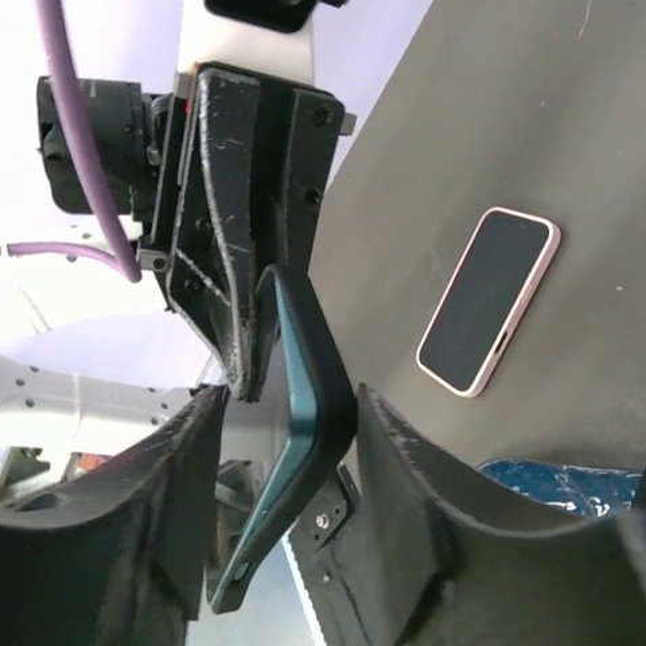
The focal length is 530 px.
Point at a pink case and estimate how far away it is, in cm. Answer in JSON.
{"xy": [487, 300], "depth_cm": 42.2}
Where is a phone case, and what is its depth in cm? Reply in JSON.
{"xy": [325, 378], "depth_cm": 14.0}
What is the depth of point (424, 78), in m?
0.581
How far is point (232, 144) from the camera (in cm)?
20.2
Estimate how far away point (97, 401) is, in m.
0.444
